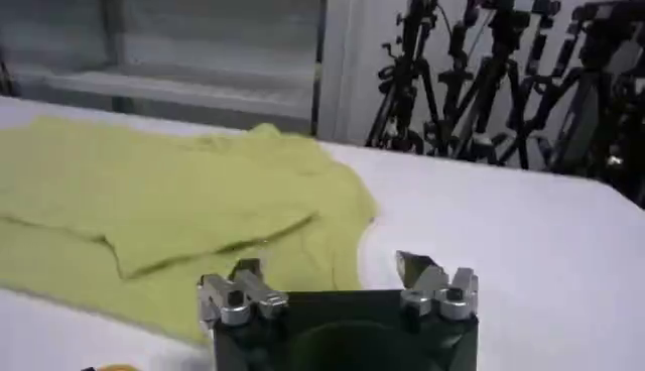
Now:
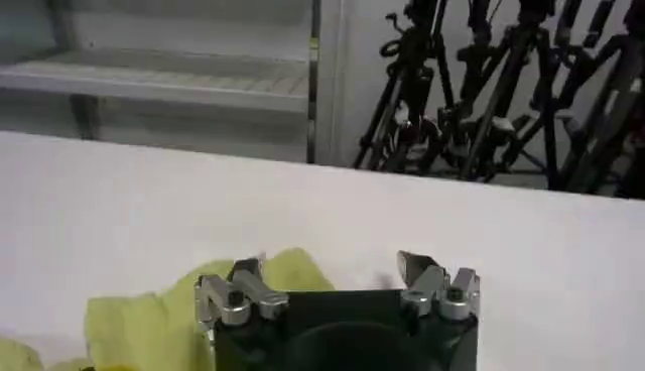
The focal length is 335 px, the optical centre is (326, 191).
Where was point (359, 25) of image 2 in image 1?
[362, 53]
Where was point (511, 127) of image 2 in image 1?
[490, 142]
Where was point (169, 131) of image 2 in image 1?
hidden
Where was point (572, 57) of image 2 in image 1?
[543, 85]
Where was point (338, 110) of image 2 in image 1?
[341, 125]
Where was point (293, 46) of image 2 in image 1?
[304, 68]
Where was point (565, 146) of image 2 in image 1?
[539, 162]
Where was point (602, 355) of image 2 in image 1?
[457, 229]
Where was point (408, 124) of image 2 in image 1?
[396, 134]
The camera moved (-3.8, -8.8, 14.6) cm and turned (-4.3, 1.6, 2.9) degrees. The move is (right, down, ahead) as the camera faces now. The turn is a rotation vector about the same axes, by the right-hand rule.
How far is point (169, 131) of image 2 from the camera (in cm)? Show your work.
Same point in image 1: hidden, so can't triangulate
Estimated depth: about 126.0 cm
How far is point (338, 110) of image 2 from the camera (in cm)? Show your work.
Same point in image 1: (341, 125)
Lens distortion: small
Corrected for the turn = (341, 125) rotated by (4.3, -1.6, -2.9) degrees = (328, 98)
Disparity in y = 98 - 110 = -12 px
Pixels from centre = 98 - 191 = -93 px
Depth = (focal length * move down - pixels from centre * move ahead) / disparity = (335 * (-8.8) - (-93) * 14.6) / (-12) = (-2948 - (-1357.8)) / (-12) = -1590.2 / (-12) = 132.5 cm
